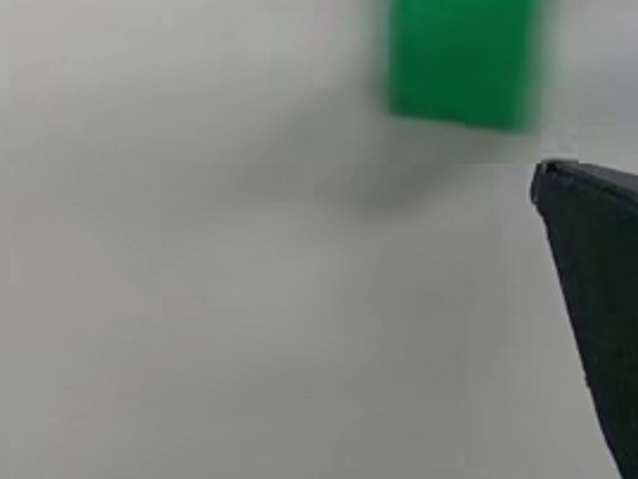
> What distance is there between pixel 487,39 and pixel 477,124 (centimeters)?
approx 1.9 cm
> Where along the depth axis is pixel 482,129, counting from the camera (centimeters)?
It's about 20.4 cm away.
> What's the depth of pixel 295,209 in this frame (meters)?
About 0.186 m from the camera.
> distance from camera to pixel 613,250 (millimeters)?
Looks like 91 mm.
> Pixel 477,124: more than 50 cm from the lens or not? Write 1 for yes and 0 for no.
0
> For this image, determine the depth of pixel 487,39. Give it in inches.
That's 7.9 in.
